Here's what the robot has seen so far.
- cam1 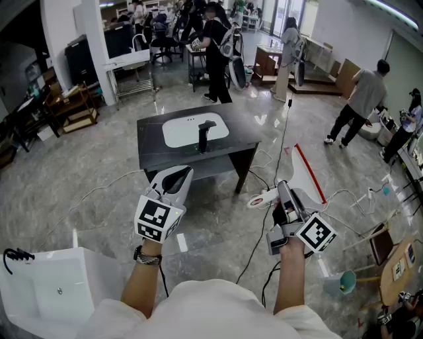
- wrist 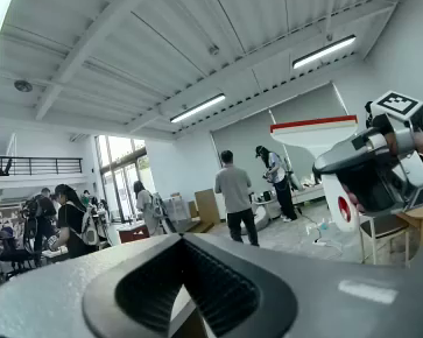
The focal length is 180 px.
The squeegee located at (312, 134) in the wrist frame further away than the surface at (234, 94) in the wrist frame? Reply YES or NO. NO
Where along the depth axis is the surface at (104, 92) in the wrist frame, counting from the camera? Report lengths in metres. 2.16 m
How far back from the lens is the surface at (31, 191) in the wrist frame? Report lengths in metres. 4.73 m
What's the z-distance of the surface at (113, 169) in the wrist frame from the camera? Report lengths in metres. 5.22 m
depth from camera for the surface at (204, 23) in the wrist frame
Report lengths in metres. 1.62 m
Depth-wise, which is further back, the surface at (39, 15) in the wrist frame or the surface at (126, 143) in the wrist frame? The surface at (126, 143) in the wrist frame
